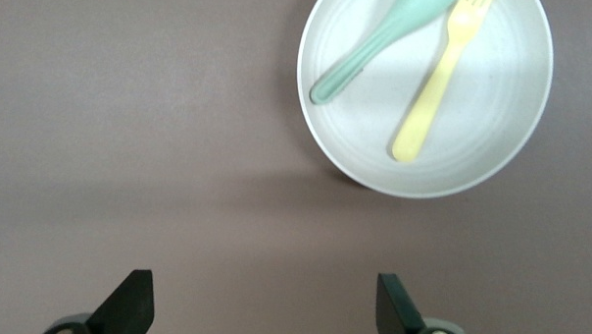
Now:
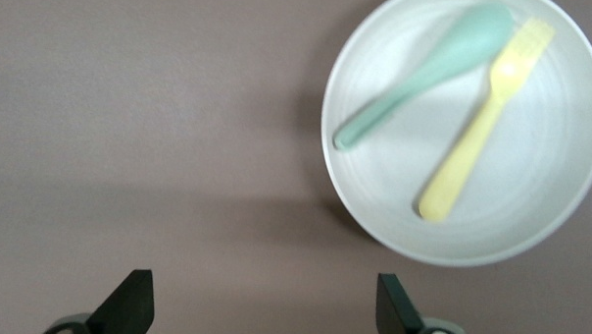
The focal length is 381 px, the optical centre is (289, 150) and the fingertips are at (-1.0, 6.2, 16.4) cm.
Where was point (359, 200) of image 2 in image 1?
[338, 148]
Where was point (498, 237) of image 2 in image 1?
[464, 170]
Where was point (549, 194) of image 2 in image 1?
[507, 129]
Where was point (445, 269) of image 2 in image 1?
[420, 201]
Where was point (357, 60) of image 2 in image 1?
[326, 21]
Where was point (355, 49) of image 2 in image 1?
[323, 11]
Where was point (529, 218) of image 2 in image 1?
[491, 152]
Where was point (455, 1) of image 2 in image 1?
out of view
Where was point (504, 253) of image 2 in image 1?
[470, 184]
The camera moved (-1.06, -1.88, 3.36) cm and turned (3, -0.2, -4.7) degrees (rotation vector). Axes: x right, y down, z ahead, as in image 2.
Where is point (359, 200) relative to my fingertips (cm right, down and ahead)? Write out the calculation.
Match in image 1: (338, 148)
Lens distortion: small
Without the rotation = (338, 148) rotated by (-3, 0.2, 4.7) degrees = (339, 172)
Shift in y = 172 - 200 = -28 px
Pixels from centre = 172 - 150 = 22 px
Depth = (focal length × move down - pixels from centre × move ahead) / shift = (381 × (-1.88) - 22 × 3.36) / (-28) = (-716.28 - 73.92) / (-28) = -790.2 / (-28) = 28.2 cm
Right of the camera = (x - centre x) × depth / focal length = (359 - 289) × 28.2 / 381 = 5.2 cm
Down from the camera = (y - centre y) × depth / focal length = (200 - 150) × 28.2 / 381 = 3.7 cm
From the fingertips = (right, down, depth) - fingertips = (5.2, 3.7, 28.2) - (-1.0, 6.2, 16.4) = (6.2, -2.5, 11.8) cm
Between the fingers? no
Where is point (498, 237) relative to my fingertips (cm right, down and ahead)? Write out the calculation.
Match in image 1: (464, 170)
Lens distortion: small
Without the rotation = (464, 170) rotated by (-3, 0.2, 4.7) degrees = (463, 205)
Shift in x = 463 - 498 = -35 px
Pixels from centre = 463 - 289 = 174 px
Depth = (focal length × move right - pixels from centre × move ahead) / shift = (381 × (-1.06) - 174 × 3.36) / (-35) = (-403.86 - 584.64) / (-35) = -988.5 / (-35) = 28.2 cm
Right of the camera ≈ 15.6 cm
Down from the camera ≈ 6.5 cm
From the fingertips = (right, down, depth) - fingertips = (15.6, 6.5, 28.2) - (-1.0, 6.2, 16.4) = (16.6, 0.3, 11.8) cm
Between the fingers? no
